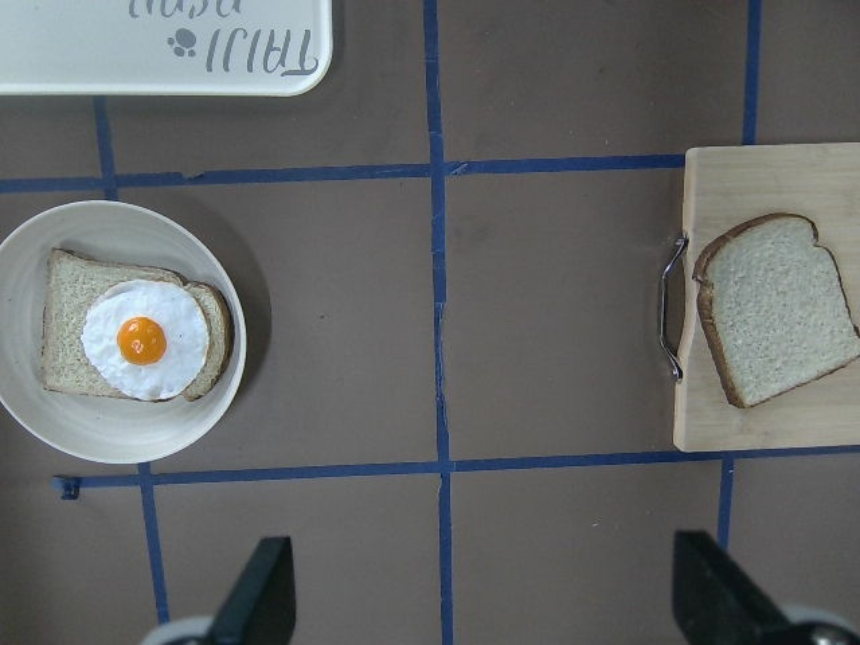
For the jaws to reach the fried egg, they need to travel 23 cm to the left, 2 cm up and 30 cm forward.
